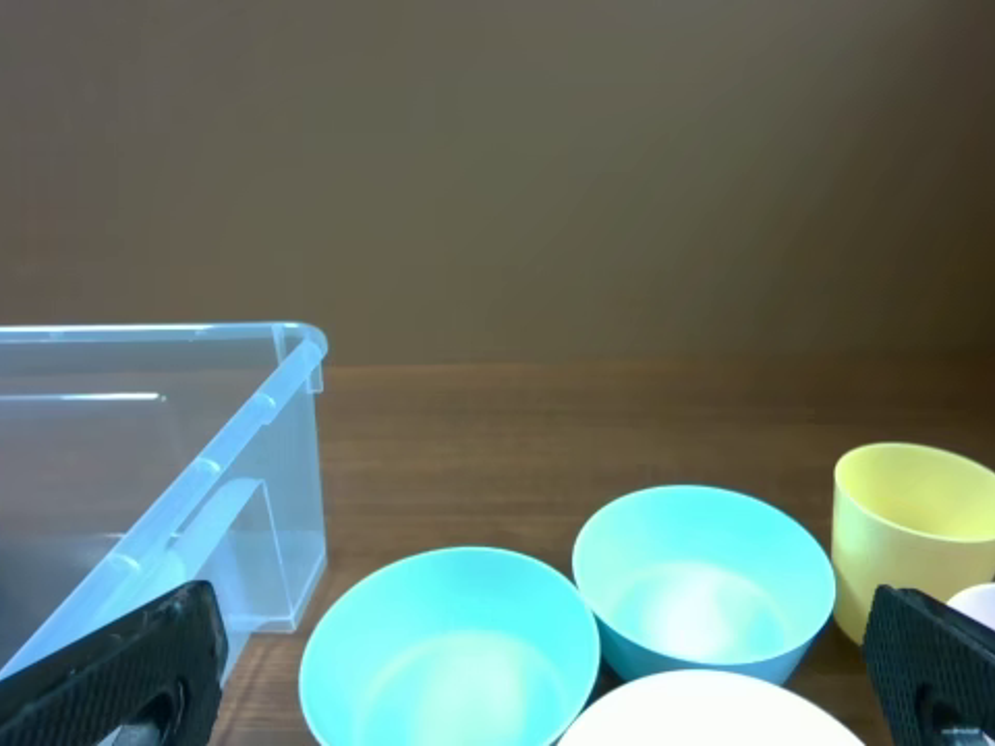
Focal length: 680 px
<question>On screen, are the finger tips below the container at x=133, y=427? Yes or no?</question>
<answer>yes</answer>
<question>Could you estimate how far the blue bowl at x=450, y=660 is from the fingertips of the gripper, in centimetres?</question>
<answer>25.0 cm</answer>
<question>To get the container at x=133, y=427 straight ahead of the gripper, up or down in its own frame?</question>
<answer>down</answer>
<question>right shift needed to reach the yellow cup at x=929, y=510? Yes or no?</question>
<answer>yes</answer>
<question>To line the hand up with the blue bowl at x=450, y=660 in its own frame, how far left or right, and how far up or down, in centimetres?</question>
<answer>5.4 cm to the left and 18.5 cm down</answer>
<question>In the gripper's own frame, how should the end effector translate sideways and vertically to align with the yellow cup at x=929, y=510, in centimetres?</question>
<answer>18.4 cm to the right and 13.3 cm down</answer>
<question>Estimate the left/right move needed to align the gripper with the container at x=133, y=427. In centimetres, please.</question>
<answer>23.0 cm to the left</answer>
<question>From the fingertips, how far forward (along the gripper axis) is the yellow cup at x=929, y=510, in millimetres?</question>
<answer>207 mm</answer>
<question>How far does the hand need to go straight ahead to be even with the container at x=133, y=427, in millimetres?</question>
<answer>238 mm</answer>
